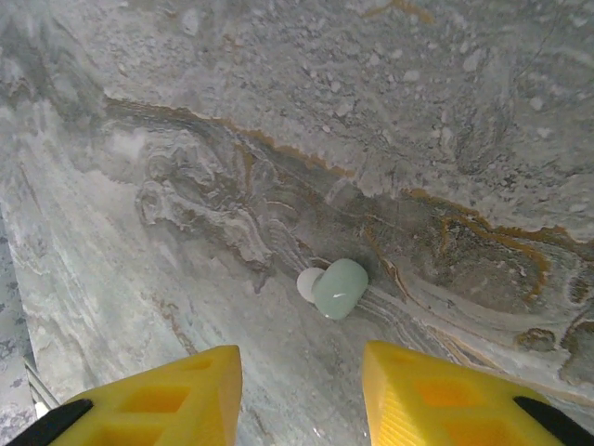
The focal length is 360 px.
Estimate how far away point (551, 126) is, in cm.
8.3
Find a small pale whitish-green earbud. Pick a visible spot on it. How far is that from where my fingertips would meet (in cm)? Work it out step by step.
Where the fingertips would meet: at (302, 360), depth ≈ 9.3 cm
Small pale whitish-green earbud: at (335, 288), depth ≈ 11.6 cm
Ahead = object depth - fingertip depth = 11.6 - 9.3 = 2.3 cm
Right of the fingertips ≈ 1.1 cm
Down from the fingertips ≈ -1.5 cm
Distance = sqrt(ahead^2 + right^2 + down^2) = sqrt(2.3^2 + 1.1^2 + (-1.5)^2) = 3.0 cm
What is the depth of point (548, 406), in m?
0.061
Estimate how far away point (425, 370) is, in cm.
7.4
